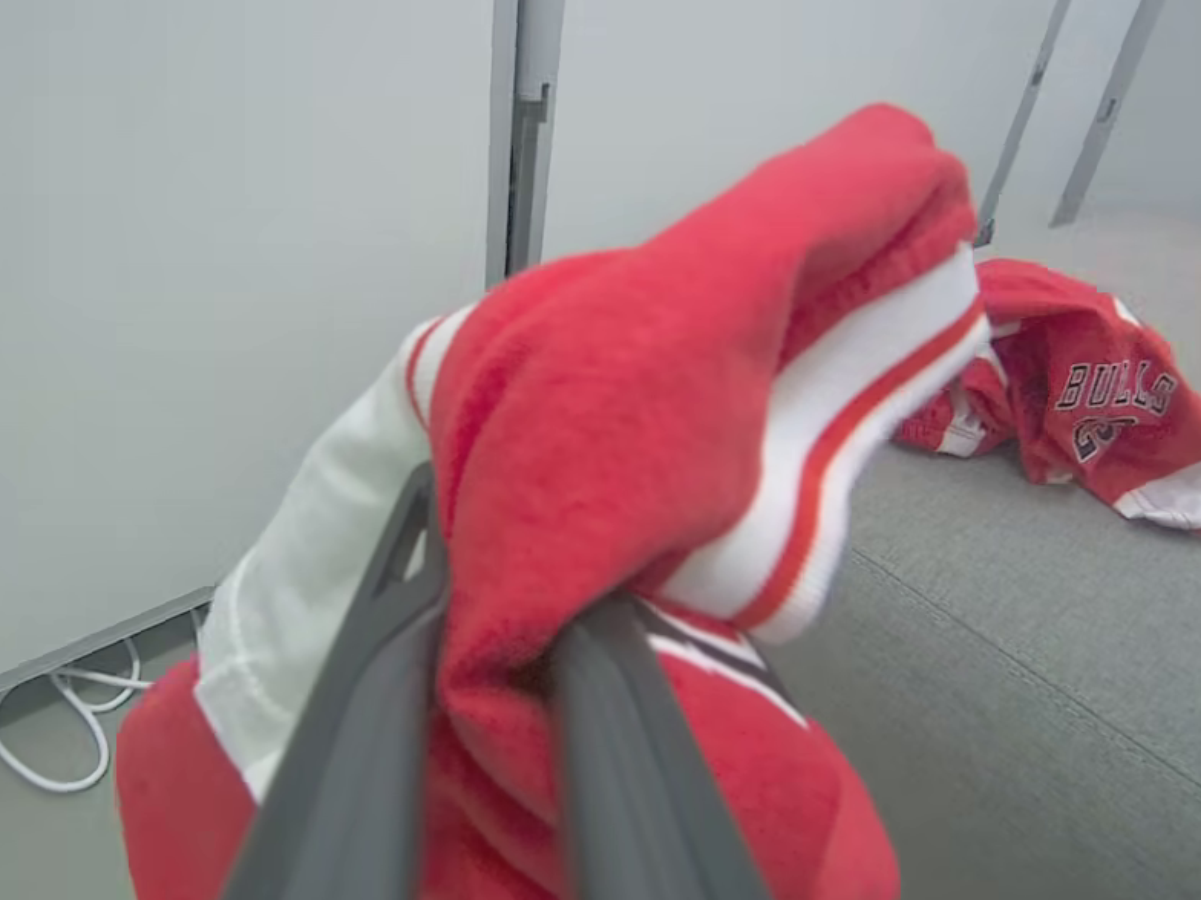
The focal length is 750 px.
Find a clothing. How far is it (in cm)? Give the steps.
Pixel: (1070, 388)
Endpoints: (1066, 480), (1124, 305)
Apparent size = √((1124 - 1066)² + (480 - 305)²) = 184 px
Physical size ≈ 9.7 cm
Depth = focal length × physical size / apparent size = 750 × 9.7 / 184 = 39.5 cm
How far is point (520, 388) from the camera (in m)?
0.082
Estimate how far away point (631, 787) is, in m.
0.061
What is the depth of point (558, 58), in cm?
67.3
